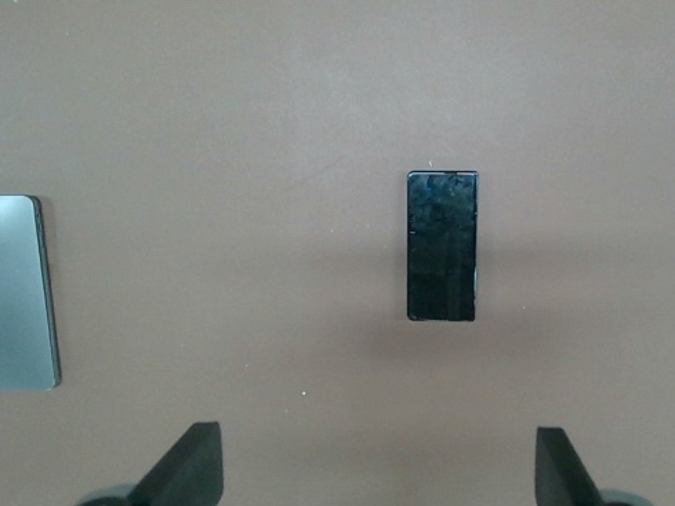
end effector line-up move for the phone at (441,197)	right 1.5 inches, then up 2.5 inches
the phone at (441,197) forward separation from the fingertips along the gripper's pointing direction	15.6 inches
